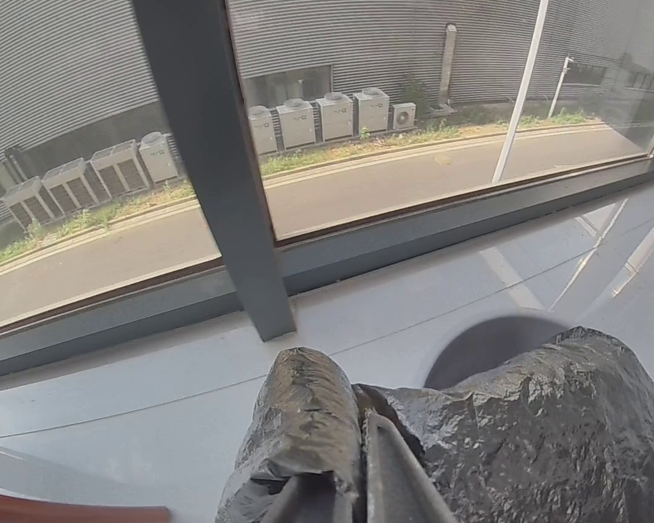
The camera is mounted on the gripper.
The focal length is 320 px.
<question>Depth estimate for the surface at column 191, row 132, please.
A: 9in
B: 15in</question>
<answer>A</answer>
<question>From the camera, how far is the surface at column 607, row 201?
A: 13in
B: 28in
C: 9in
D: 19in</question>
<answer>B</answer>
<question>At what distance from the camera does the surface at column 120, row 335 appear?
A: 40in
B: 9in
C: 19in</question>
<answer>C</answer>
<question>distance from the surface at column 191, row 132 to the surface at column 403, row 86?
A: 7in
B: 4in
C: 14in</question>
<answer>C</answer>
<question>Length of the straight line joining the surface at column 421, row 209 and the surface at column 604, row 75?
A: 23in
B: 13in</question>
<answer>A</answer>
